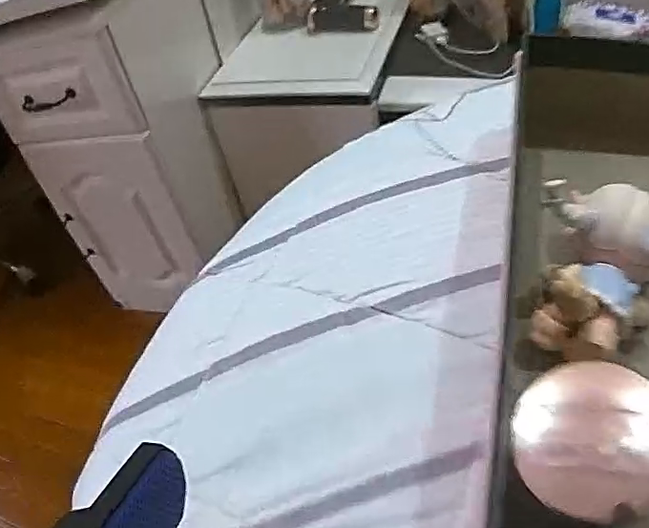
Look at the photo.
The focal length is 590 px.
- Depth of pixel x=466, y=474 from the viewer?
Options: 81 cm | 9 cm | 18 cm | 38 cm
- 18 cm
- Depth of pixel x=30, y=455 from the viewer?
Options: 37 cm | 106 cm | 22 cm | 63 cm
- 106 cm
- Depth of pixel x=260, y=471 from the viewer?
Options: 3 cm | 20 cm | 11 cm | 6 cm
- 20 cm
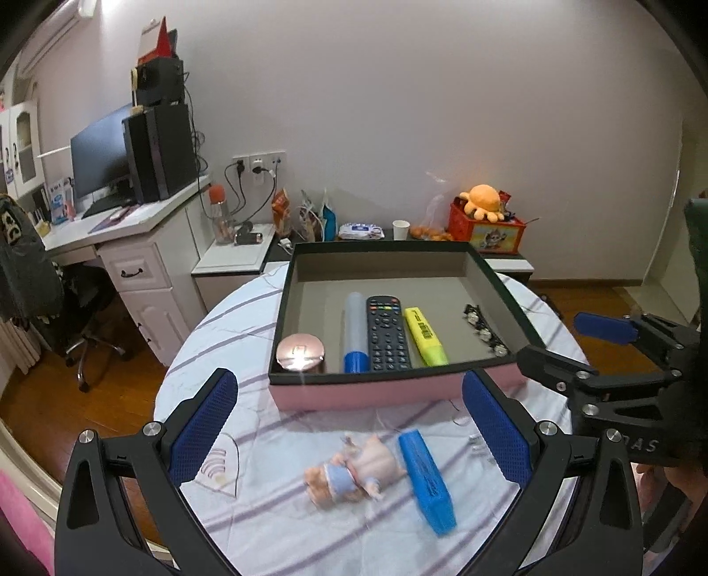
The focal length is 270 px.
- Depth of pixel x=552, y=144 from the viewer?
Options: 100 cm | 450 cm | 212 cm
- 100 cm
- Depth of pixel x=574, y=204 from the viewer?
Options: 58 cm | 119 cm | 14 cm | 28 cm
- 119 cm
- Depth of pixel x=397, y=106 from the viewer?
Options: 95 cm | 152 cm | 386 cm | 242 cm
- 95 cm
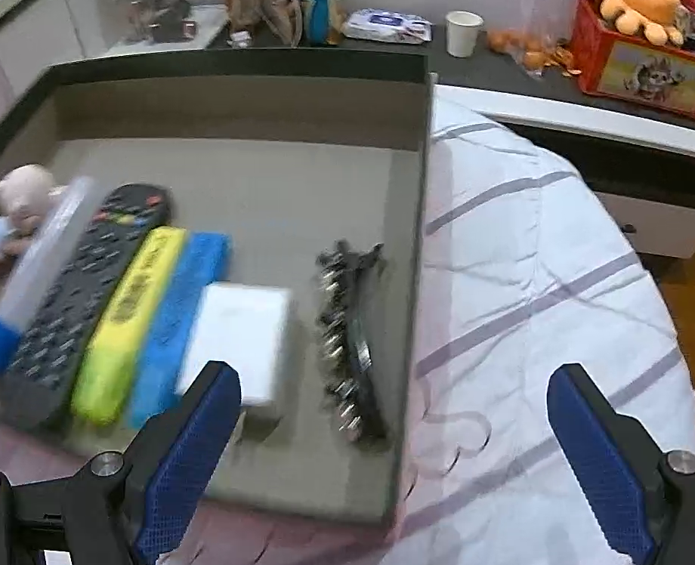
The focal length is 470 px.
- Depth of pixel x=72, y=0 from the viewer?
Options: 13 cm | 43 cm | 24 cm | 79 cm
- 79 cm
- Depth of pixel x=553, y=46 from the viewer?
Options: 182 cm | 87 cm | 382 cm
- 87 cm
- Depth of pixel x=180, y=310 from the viewer?
Options: 33 cm | 20 cm
- 20 cm
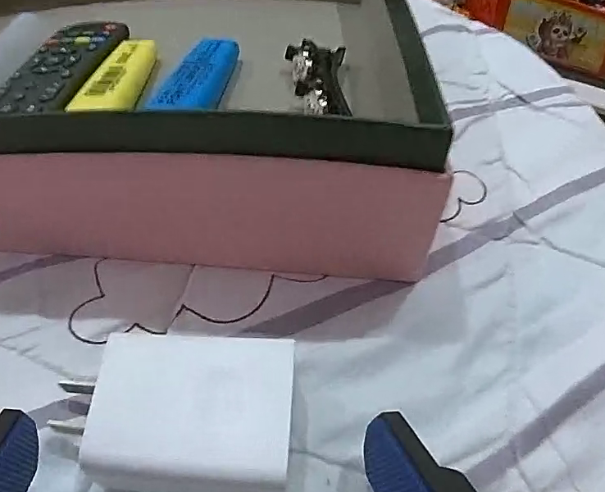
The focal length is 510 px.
- Depth of pixel x=536, y=75 from the viewer?
Options: 15 cm | 26 cm
- 26 cm
- Depth of pixel x=14, y=446 from the viewer?
Options: 4 cm | 9 cm | 2 cm
- 9 cm
- Depth of pixel x=600, y=174 from the viewer?
Options: 21 cm | 92 cm | 44 cm
- 21 cm
